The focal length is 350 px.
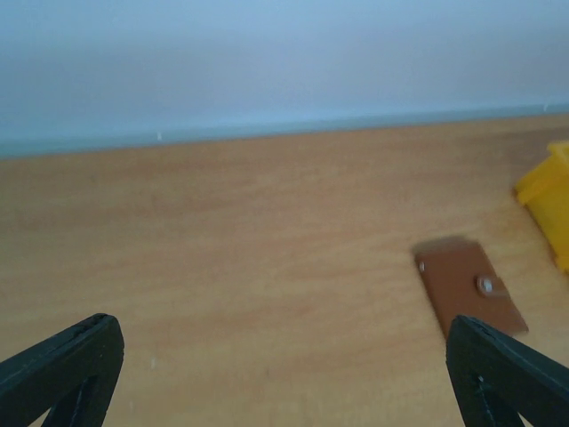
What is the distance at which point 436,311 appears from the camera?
14.01 inches

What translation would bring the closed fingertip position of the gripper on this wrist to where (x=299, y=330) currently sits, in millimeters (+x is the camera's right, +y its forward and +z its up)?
(16, 239, -81)

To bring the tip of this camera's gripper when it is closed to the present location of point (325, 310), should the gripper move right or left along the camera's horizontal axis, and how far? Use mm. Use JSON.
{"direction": "right", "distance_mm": 43}

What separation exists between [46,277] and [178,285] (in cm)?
12.4

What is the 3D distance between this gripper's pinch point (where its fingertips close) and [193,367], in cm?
24.8

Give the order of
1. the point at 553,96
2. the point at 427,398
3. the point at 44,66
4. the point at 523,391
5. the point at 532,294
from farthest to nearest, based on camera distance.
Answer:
the point at 553,96 > the point at 532,294 > the point at 44,66 > the point at 427,398 > the point at 523,391

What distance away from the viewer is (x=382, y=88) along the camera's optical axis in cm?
46.8

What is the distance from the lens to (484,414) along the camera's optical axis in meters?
0.079

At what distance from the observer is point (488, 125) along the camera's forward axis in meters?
0.518

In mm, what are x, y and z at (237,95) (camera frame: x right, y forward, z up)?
(-54, 425, 141)

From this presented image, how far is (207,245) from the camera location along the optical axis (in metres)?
0.366

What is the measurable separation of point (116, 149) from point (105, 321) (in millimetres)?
374

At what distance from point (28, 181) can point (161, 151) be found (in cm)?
14.4

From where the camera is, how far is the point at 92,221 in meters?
0.364

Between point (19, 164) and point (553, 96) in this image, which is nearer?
point (19, 164)

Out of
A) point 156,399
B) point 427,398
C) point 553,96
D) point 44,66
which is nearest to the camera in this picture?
point 156,399

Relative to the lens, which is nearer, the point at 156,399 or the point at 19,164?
the point at 156,399

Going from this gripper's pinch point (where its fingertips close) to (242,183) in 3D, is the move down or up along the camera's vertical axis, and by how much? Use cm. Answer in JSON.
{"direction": "up", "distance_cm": 6.6}

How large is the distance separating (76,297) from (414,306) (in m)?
0.334

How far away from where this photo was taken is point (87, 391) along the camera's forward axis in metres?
0.082

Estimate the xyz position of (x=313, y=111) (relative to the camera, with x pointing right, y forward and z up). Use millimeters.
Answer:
(43, 476, 136)

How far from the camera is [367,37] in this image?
39.2cm

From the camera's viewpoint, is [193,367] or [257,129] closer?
[193,367]

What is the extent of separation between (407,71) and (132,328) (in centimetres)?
43.8

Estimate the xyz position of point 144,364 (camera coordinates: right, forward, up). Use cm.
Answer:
(-12.0, 30.3, -13.4)

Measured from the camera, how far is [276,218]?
0.393m

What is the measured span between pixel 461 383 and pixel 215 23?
1.176 ft
